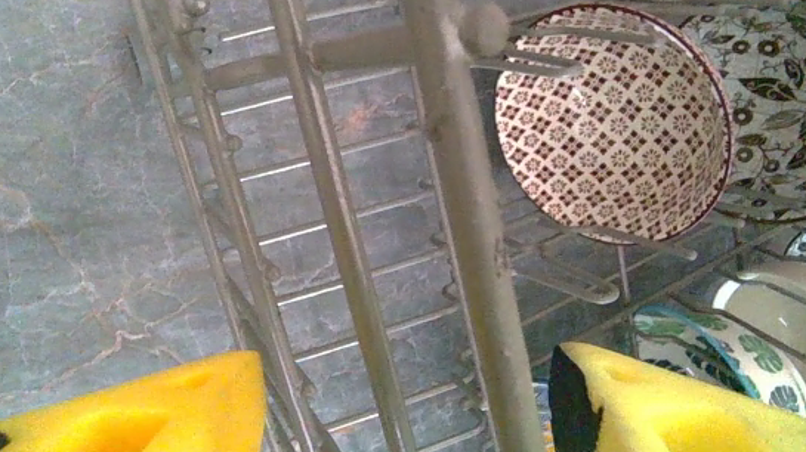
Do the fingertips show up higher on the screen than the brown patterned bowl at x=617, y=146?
no
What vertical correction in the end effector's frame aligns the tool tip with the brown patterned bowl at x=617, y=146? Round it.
down 5 centimetres
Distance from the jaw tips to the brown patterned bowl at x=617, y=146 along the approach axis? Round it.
~21 centimetres
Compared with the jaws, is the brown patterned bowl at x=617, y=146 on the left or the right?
right
